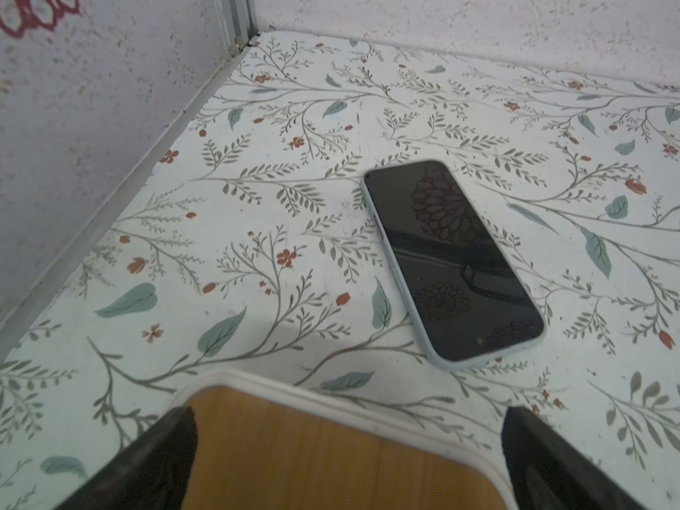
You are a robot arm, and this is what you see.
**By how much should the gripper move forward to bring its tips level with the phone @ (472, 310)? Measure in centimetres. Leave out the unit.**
8.7

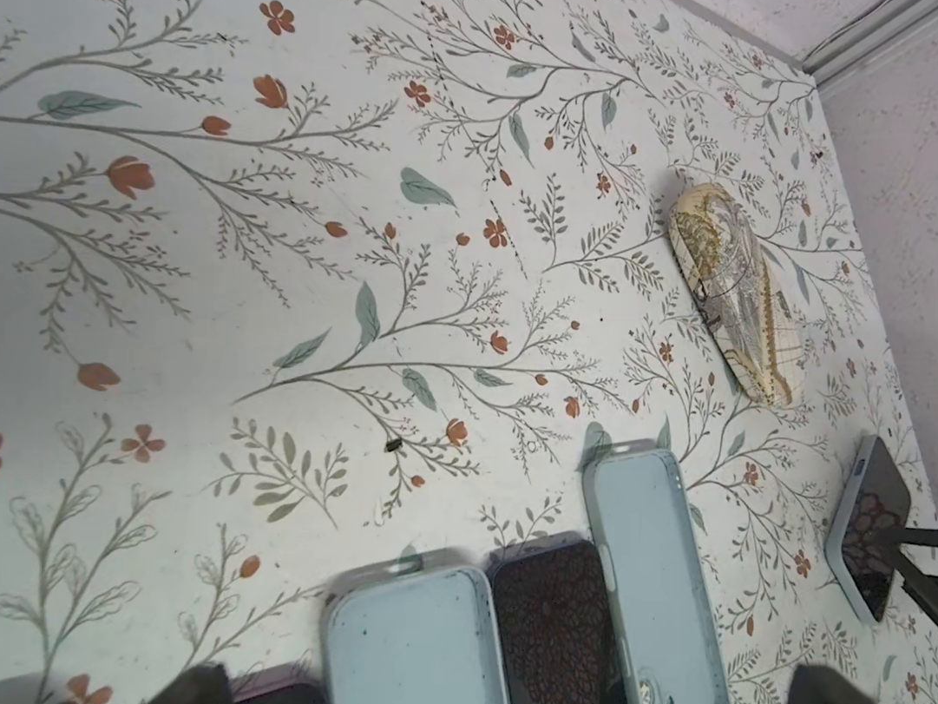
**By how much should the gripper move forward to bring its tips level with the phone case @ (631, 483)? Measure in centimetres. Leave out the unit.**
20.3

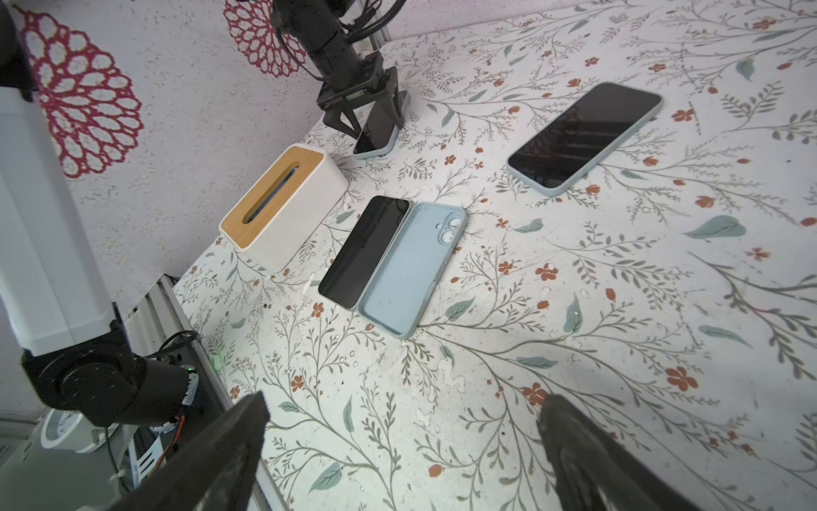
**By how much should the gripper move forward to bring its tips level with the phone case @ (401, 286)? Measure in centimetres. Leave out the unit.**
20.2

